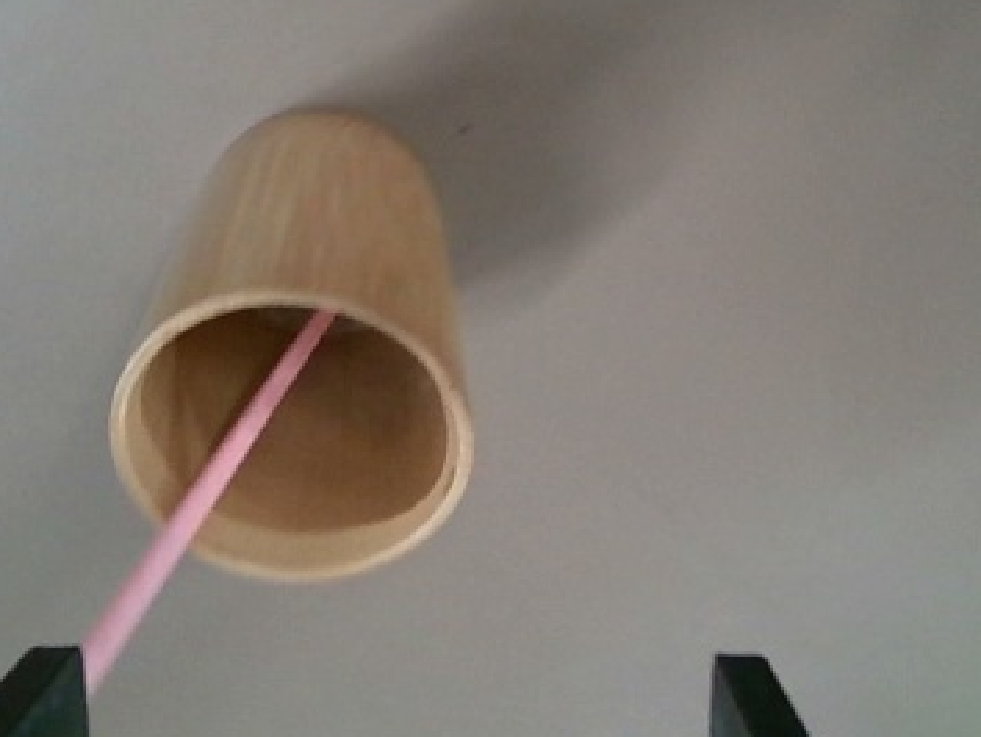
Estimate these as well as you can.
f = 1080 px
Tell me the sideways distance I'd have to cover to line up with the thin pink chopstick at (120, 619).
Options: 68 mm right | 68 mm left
68 mm left
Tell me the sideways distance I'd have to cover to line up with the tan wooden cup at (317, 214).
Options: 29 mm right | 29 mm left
29 mm left
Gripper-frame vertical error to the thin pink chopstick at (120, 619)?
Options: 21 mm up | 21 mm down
21 mm down
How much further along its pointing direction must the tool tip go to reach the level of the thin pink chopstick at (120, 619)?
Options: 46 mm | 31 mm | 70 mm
70 mm
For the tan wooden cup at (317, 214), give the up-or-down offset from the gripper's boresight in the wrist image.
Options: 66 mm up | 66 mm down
66 mm up
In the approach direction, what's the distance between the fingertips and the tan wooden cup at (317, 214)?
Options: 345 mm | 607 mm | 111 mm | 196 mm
111 mm
